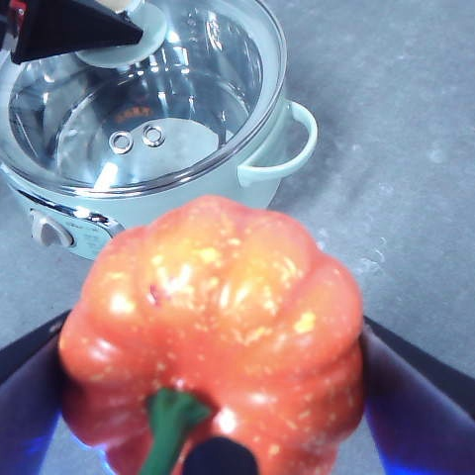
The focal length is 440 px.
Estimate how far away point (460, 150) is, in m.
0.45
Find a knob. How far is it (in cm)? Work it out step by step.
Pixel: (47, 232)
Opposite edges: (31, 223), (72, 243)
Size in the image = √((72 − 31)² + (243 − 223)²) = 46 px
Physical size ≈ 3.3 cm
Depth = focal length × physical size / size in the image = 440 × 3.3 / 46 = 31.6 cm
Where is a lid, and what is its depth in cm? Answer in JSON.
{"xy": [80, 128], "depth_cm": 45.3}
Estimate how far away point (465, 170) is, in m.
0.43
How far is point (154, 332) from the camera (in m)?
0.09
